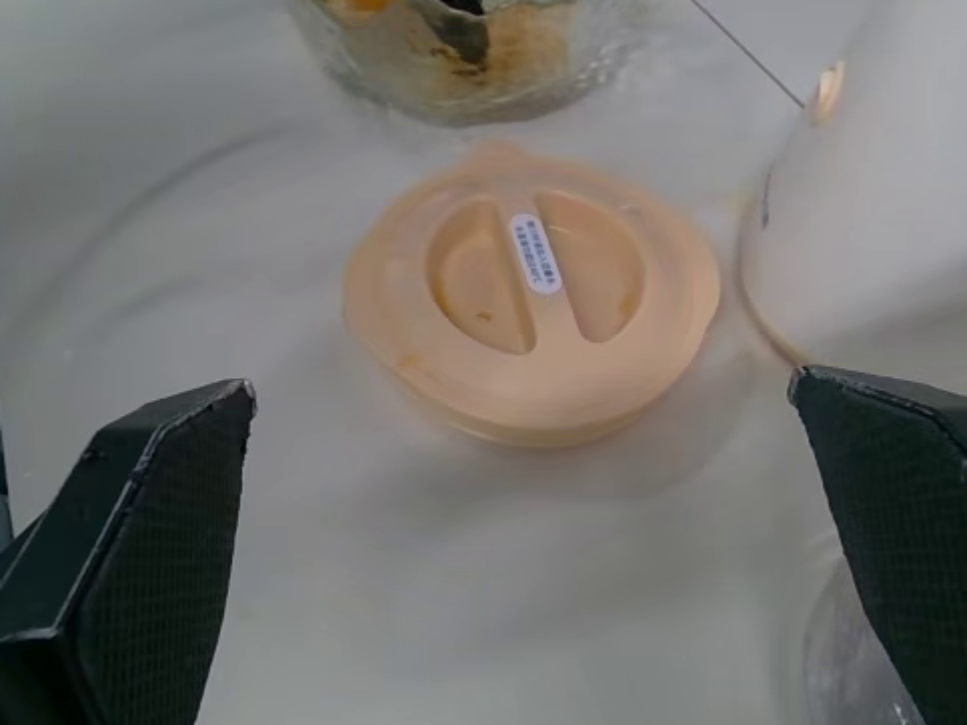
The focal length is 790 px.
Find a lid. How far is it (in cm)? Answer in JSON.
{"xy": [535, 295], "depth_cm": 28.2}
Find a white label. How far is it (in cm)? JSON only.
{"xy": [535, 251], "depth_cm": 29.3}
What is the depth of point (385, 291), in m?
0.287
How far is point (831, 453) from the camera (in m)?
0.092
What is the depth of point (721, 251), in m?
0.335
